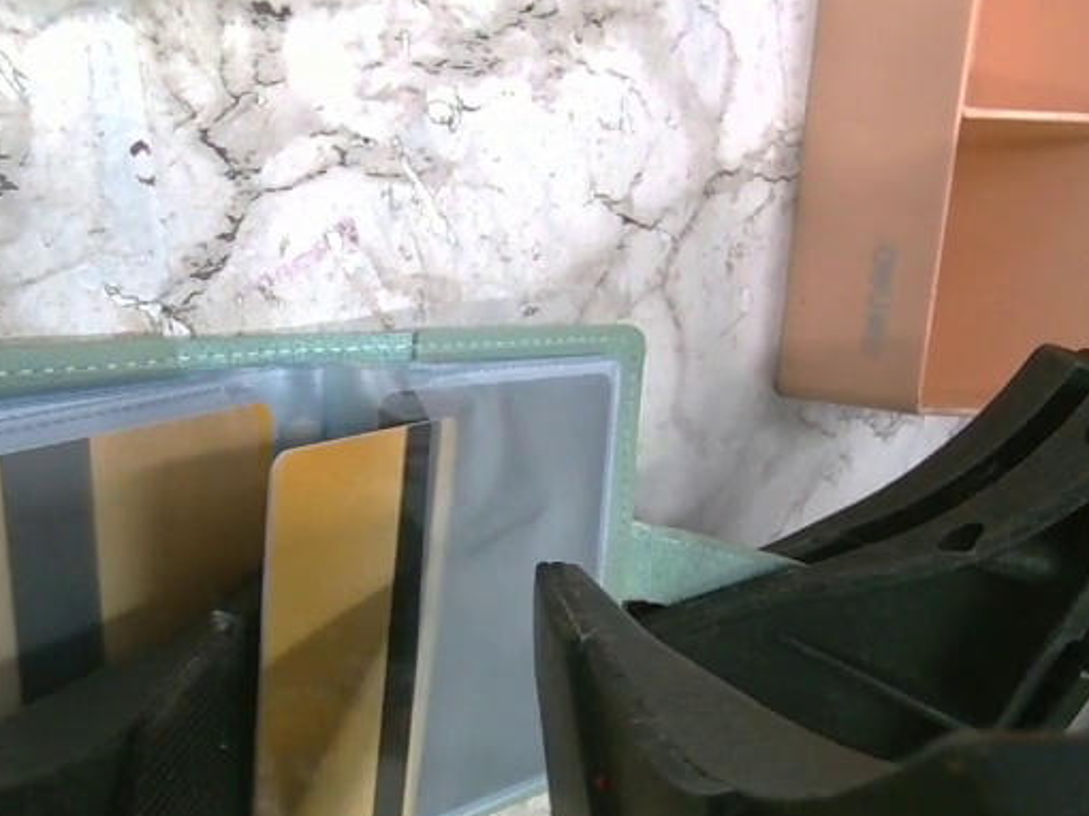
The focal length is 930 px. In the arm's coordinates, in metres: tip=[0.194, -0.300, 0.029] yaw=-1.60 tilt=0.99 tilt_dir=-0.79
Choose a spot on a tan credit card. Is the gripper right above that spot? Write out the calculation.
Tan credit card: at (109, 520)
Going straight down, the gripper lands at: (394, 576)
Gap right in the picture ≈ -0.044 m
Gap up in the picture ≈ 0.017 m
Picture right, in the arm's axes = (cos(yaw), sin(yaw)) = (cos(-1.60), sin(-1.60)) = (-0.029, -1.000)
Picture up, in the arm's axes = (-sin(yaw), cos(yaw)) = (1.000, -0.029)
Move = gap right × picture right + gap up × picture up = -0.044 × (-0.029, -1.000) + 0.017 × (1.000, -0.029) = (0.018, 0.044) m
Target = tip + move = (0.194, -0.300) + (0.018, 0.044) = (0.212, -0.256) m
Distance to move = √(0.018² + 0.044²) = 0.048 m
Lined up (within 0.02 m)? 0.048 ≥ 0.02, so no
